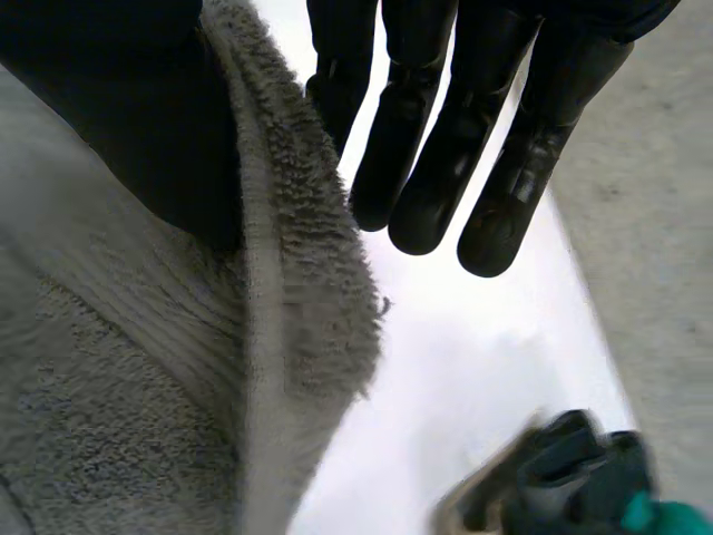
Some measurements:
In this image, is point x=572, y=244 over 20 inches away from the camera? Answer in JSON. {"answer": true}
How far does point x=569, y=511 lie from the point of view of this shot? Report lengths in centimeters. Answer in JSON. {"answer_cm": 28.8}
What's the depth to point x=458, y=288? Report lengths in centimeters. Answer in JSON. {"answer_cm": 41.5}
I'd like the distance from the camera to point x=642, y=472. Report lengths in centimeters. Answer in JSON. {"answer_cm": 35.1}
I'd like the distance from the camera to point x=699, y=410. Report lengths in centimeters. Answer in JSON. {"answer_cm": 55.7}
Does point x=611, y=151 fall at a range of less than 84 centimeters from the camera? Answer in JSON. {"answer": true}
